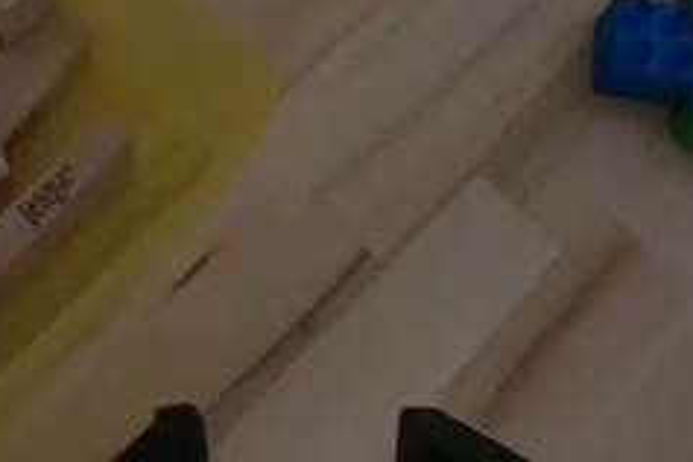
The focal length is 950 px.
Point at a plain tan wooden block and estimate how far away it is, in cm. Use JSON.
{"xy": [54, 203], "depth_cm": 30.3}
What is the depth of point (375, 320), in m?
0.333
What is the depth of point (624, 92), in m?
0.358
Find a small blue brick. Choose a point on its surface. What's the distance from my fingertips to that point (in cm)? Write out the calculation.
Where the fingertips would meet: pixel (313, 461), depth: about 11.0 cm
Small blue brick: pixel (644, 57), depth: about 34.7 cm
Ahead = object depth - fingertip depth = 34.7 - 11.0 = 23.7 cm
Right of the fingertips: about 14.4 cm
Down from the fingertips: about -10.7 cm
Distance = sqrt(ahead^2 + right^2 + down^2) = sqrt(23.7^2 + 14.4^2 + (-10.7)^2) = 29.7 cm
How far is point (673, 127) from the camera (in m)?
0.362
